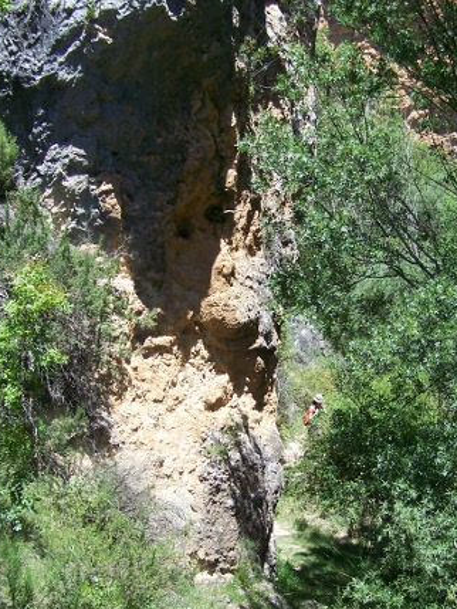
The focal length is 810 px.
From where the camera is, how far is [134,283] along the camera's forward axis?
338 inches

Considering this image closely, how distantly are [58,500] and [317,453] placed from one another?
3.78 metres

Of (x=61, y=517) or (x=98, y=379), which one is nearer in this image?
(x=61, y=517)

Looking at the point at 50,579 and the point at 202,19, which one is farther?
the point at 202,19

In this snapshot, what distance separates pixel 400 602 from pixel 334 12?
6.97 meters

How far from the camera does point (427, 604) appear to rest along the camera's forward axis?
23.5 feet

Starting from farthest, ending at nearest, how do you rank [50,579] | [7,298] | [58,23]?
[58,23], [7,298], [50,579]

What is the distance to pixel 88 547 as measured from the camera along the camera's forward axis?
637 centimetres

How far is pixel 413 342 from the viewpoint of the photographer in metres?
7.93

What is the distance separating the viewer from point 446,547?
23.2 ft

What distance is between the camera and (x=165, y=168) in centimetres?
883

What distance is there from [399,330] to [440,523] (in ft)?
6.26

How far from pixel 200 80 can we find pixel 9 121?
207 centimetres

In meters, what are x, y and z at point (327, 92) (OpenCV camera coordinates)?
(1.19, -2.55, 9.81)

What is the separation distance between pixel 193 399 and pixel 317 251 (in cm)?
219

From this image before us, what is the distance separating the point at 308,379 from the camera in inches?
631

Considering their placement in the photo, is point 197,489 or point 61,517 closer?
point 61,517

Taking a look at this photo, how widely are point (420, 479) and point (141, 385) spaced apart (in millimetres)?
3009

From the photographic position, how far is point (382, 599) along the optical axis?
7402mm

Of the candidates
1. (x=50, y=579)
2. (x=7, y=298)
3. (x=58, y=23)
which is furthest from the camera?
(x=58, y=23)

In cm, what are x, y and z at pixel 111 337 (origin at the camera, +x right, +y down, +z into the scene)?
(-116, 33, 808)

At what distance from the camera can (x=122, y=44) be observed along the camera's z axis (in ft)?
27.4

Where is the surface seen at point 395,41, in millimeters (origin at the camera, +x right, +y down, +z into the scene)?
(1988, -3121, 9658)
